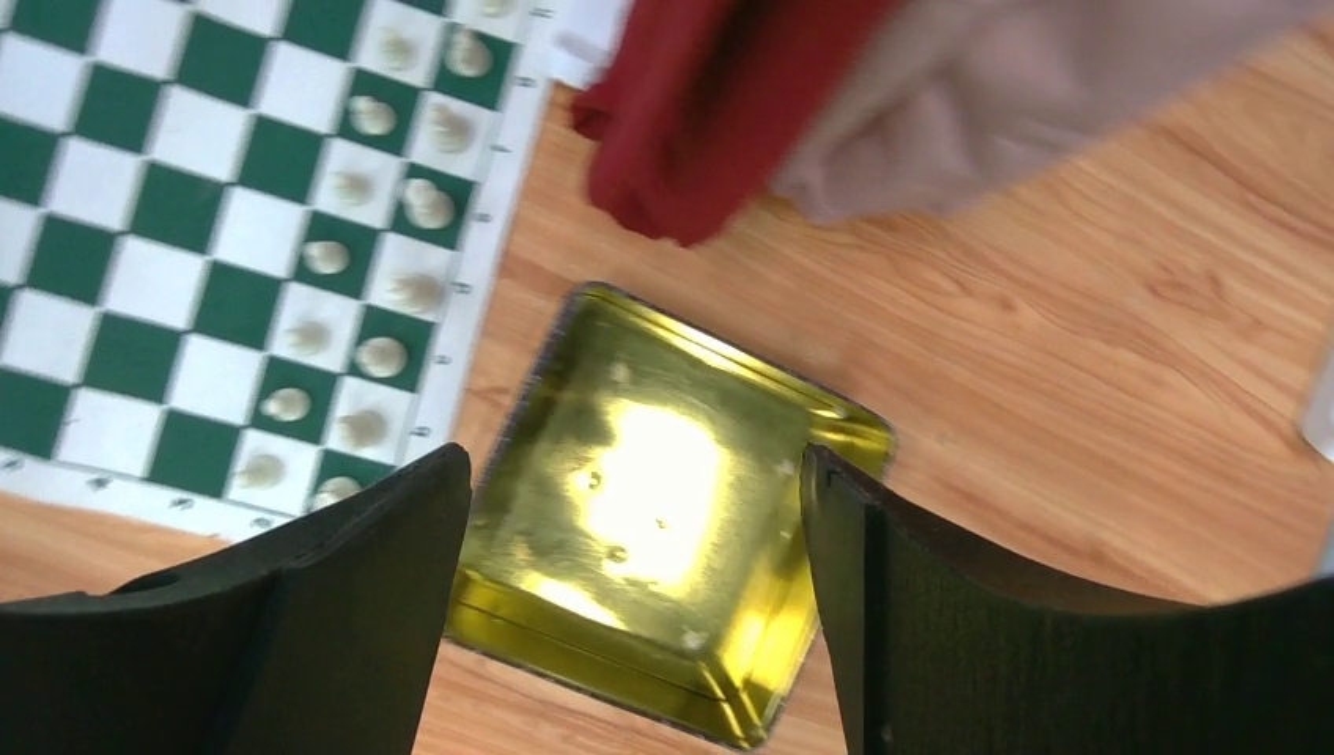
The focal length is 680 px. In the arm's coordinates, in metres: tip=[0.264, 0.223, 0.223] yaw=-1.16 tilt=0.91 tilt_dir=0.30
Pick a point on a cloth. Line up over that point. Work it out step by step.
Cloth: at (993, 82)
Spot straight below the gripper: (591, 425)
Offset right in the image ≈ 0.095 m
Offset up in the image ≈ 0.097 m
Image right, in the arm's axes = (cos(yaw), sin(yaw)) = (cos(-1.16), sin(-1.16)) = (0.399, -0.917)
Image up, in the arm's axes = (-sin(yaw), cos(yaw)) = (0.917, 0.399)
Move = offset right × image right + offset up × image up = 0.095 × (0.399, -0.917) + 0.097 × (0.917, 0.399) = (0.127, -0.048) m
Goal = tip + move = (0.264, 0.223) + (0.127, -0.048) = (0.391, 0.175) m
Distance to move = √(0.127² + (-0.048)²) = 0.136 m
Lined up already (within 0.02 m)? 0.136 ≥ 0.02, so no
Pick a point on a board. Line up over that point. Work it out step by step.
Board: at (183, 137)
Spot straight below the gripper: (591, 425)
Offset right in the image ≈ -0.195 m
Offset up in the image ≈ 0.137 m
Image right, in the arm's axes = (cos(yaw), sin(yaw)) = (cos(-1.16), sin(-1.16)) = (0.399, -0.917)
Image up, in the arm's axes = (-sin(yaw), cos(yaw)) = (0.917, 0.399)
Move = offset right × image right + offset up × image up = -0.195 × (0.399, -0.917) + 0.137 × (0.917, 0.399) = (0.048, 0.233) m
Goal = tip + move = (0.264, 0.223) + (0.048, 0.233) = (0.312, 0.456) m
Distance to move = √(0.048² + 0.233²) = 0.238 m
Lined up already (within 0.02 m)? 0.238 ≥ 0.02, so no
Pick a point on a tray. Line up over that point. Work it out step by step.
Tray: at (631, 581)
Spot straight below the gripper: (591, 425)
Offset right in the image ≈ 0.021 m
Offset up in the image ≈ -0.081 m
Image right, in the arm's axes = (cos(yaw), sin(yaw)) = (cos(-1.16), sin(-1.16)) = (0.399, -0.917)
Image up, in the arm's axes = (-sin(yaw), cos(yaw)) = (0.917, 0.399)
Move = offset right × image right + offset up × image up = 0.021 × (0.399, -0.917) + (-0.081) × (0.917, 0.399) = (-0.066, -0.052) m
Goal = tip + move = (0.264, 0.223) + (-0.066, -0.052) = (0.198, 0.171) m
Distance to move = √((-0.066)² + (-0.052)²) = 0.084 m
Lined up already (within 0.02 m)? 0.084 ≥ 0.02, so no
